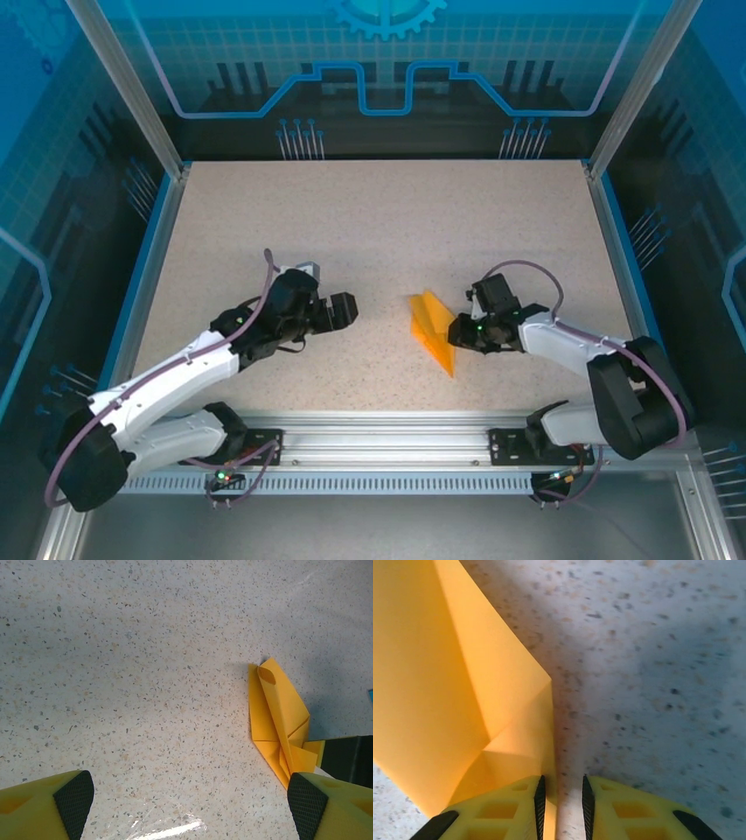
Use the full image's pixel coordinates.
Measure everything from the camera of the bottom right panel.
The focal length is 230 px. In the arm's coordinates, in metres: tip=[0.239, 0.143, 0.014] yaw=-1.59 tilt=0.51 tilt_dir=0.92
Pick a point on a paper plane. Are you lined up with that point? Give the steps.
Paper plane: at (449, 689)
Spot straight below the gripper: (569, 779)
Offset right in the image ~ -0.057 m
Offset up in the image ~ 0.039 m
Image right, in the arm's axes = (cos(yaw), sin(yaw)) = (cos(-1.59), sin(-1.59)) = (-0.019, -1.000)
Image up, in the arm's axes = (-sin(yaw), cos(yaw)) = (1.000, -0.019)
Move = offset right * image right + offset up * image up = -0.057 * (-0.019, -1.000) + 0.039 * (1.000, -0.019) = (0.040, 0.056) m
Target = tip + move = (0.239, 0.143) + (0.040, 0.056) = (0.279, 0.199) m
Length of the move = sqrt(0.040**2 + 0.056**2) = 0.069 m
Lined up (within 0.02 m)? 0.069 >= 0.02, so no
